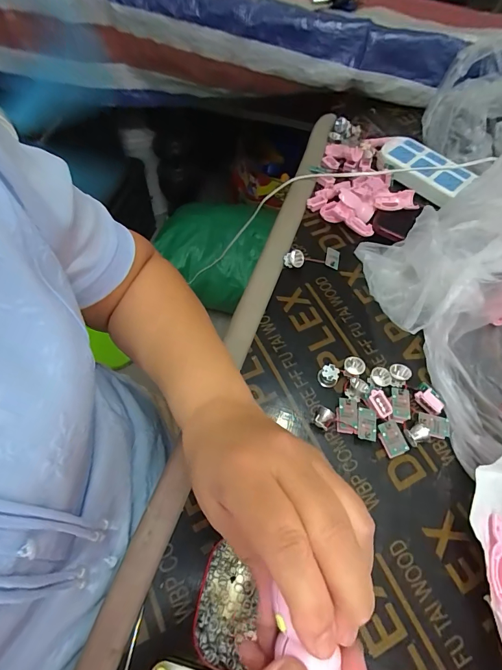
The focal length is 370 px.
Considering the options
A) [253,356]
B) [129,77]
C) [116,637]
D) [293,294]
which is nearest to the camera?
[116,637]

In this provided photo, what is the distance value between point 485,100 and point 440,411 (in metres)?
0.502

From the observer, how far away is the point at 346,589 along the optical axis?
15.9 centimetres

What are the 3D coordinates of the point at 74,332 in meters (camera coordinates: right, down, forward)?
(-0.115, -0.002, 0.240)

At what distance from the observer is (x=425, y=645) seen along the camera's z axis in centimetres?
31.2

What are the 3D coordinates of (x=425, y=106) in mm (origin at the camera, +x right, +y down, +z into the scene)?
(319, -417, 672)

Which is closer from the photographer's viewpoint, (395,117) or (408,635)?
(408,635)

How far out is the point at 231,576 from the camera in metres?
0.328

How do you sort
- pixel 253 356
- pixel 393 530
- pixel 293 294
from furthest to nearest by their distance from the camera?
pixel 293 294 > pixel 253 356 > pixel 393 530

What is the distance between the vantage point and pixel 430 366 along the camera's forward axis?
1.394 ft

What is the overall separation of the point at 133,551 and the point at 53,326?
225 millimetres

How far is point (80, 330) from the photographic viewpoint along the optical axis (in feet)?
0.807

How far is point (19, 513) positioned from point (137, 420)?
21.3 cm

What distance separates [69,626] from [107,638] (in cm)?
3.2

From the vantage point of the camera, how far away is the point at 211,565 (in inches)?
13.12

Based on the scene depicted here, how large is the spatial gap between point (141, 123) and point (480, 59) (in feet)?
2.990

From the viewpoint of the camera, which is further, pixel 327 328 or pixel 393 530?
pixel 327 328

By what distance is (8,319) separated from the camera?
20.6cm

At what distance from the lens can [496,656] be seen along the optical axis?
12.22 inches

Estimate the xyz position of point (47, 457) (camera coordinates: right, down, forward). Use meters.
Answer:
(-0.120, 0.072, 0.216)

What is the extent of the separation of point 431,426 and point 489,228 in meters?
0.222

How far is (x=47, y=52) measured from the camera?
0.741 m
